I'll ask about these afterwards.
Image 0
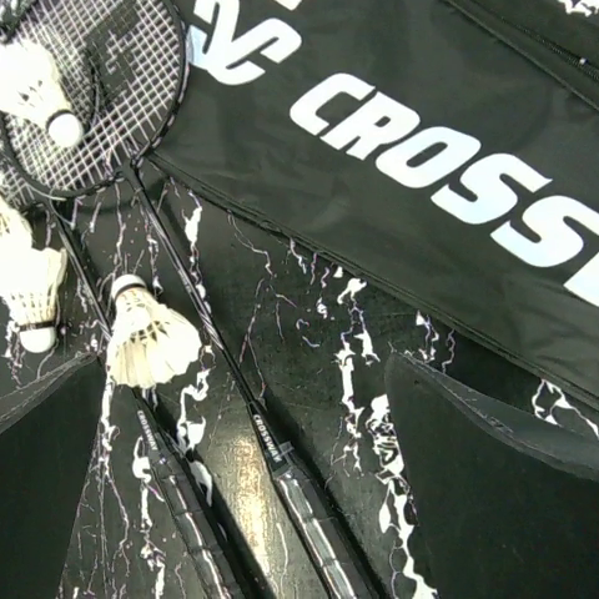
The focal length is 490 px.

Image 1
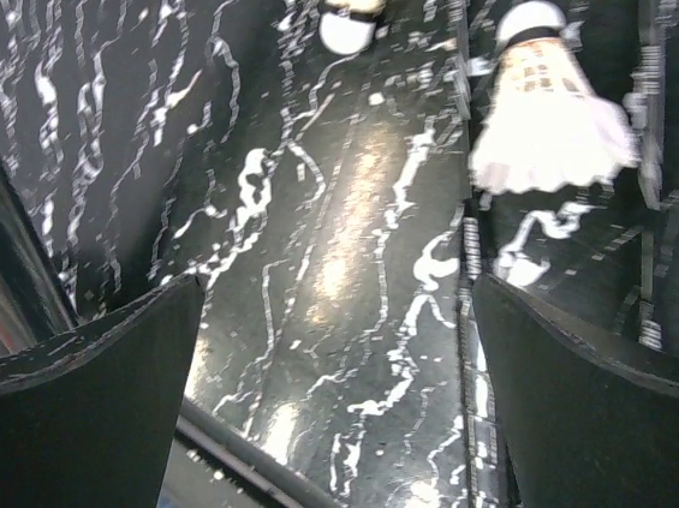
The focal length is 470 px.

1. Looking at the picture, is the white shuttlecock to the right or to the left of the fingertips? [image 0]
left
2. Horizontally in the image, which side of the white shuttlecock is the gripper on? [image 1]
left
